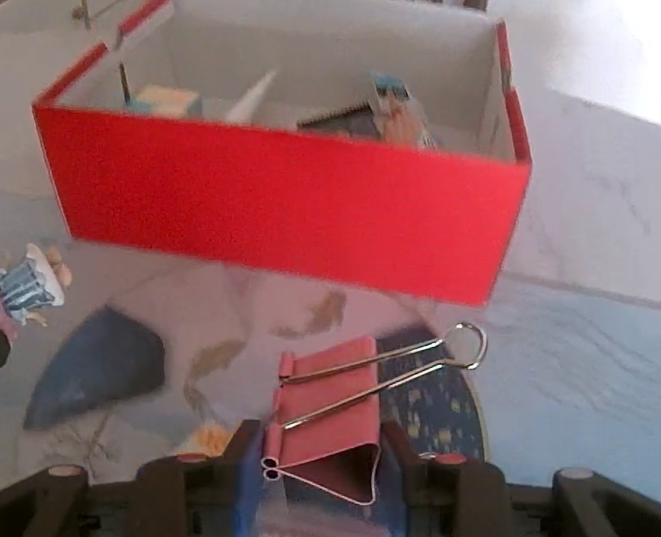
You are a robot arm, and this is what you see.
1. Give me the range from the camera to the surface at (599, 31). Round it.
104 centimetres
2. Say the depth of the surface at (619, 397). Round it.
30 centimetres
3. is the surface at (346, 446) closer than 20 centimetres to the camera
Yes or no?
yes
4. Tell me the distance between the camera and the surface at (315, 322). Round it.
33 centimetres
5. What's the distance between the surface at (346, 446) and the surface at (370, 253)? Round it.
20 centimetres
6. Compute the norm of the vector from the surface at (54, 431) to the surface at (315, 322). Round it.
16 centimetres
